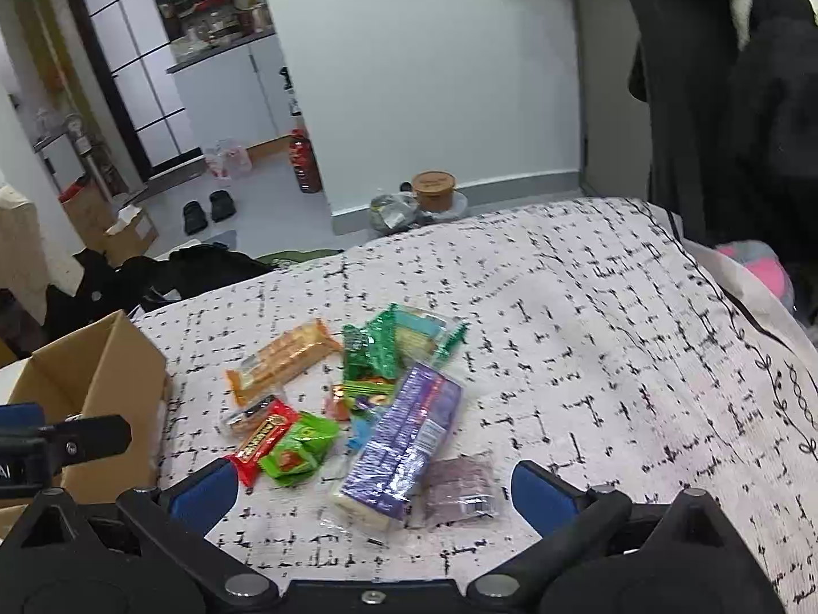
the long purple packet grip opening (cm)	3.9
the white cloth seen at (604, 361) distance from the long purple packet seen at (410, 433) (cm)	14.8
